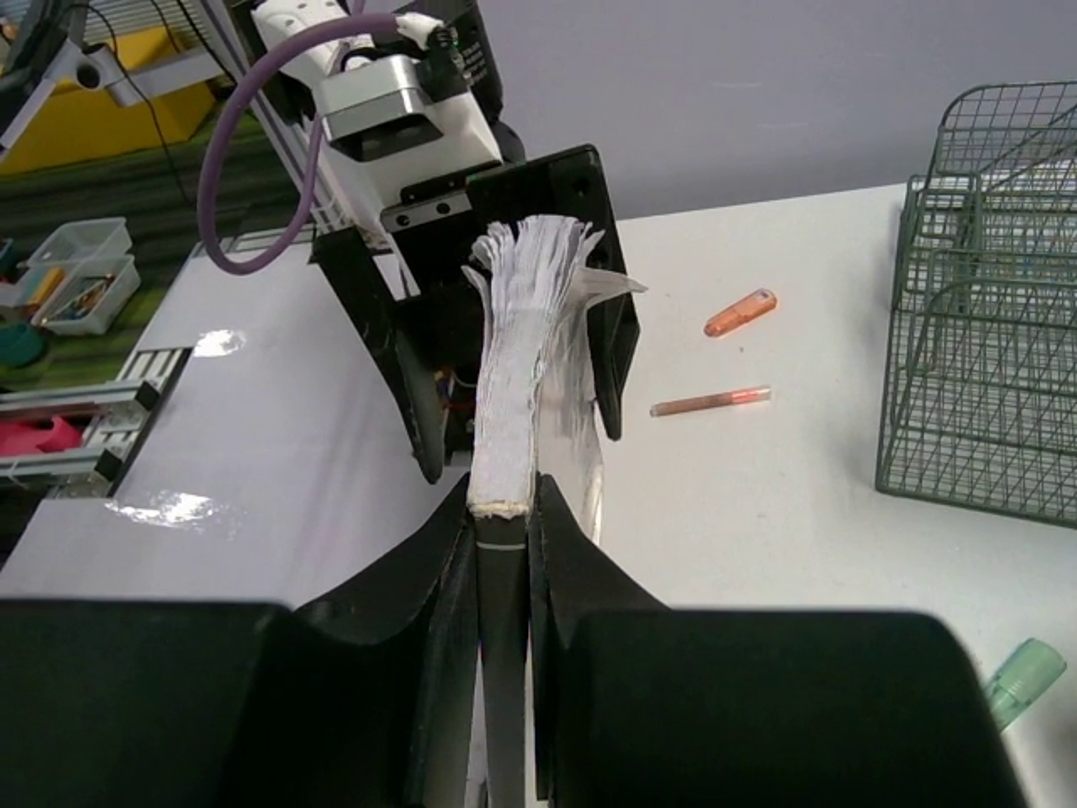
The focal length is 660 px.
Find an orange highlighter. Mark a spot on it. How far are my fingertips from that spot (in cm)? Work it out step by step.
Where the fingertips would meet: at (511, 487), depth ≈ 14.9 cm
Orange highlighter: at (761, 302), depth ≈ 73.5 cm
Forward = object depth − fingertip depth = 73.5 − 14.9 = 58.6 cm
Right of the fingertips ≈ 25.5 cm
Down from the fingertips ≈ -14.1 cm
Straight-line distance = √(forward² + right² + down²) = √(58.6² + 25.5² + (-14.1)²) = 65.4 cm
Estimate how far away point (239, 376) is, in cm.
86.4
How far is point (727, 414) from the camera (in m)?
0.66
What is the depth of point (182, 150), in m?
3.12
